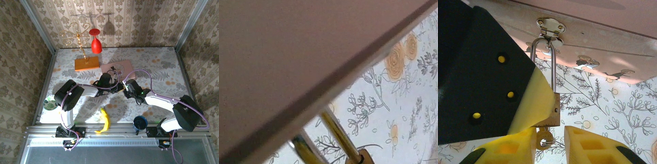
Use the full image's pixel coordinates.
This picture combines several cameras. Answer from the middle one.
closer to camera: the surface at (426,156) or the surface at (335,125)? the surface at (335,125)
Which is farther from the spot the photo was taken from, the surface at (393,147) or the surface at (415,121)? the surface at (415,121)
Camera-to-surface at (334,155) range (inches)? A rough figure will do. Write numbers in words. seven inches
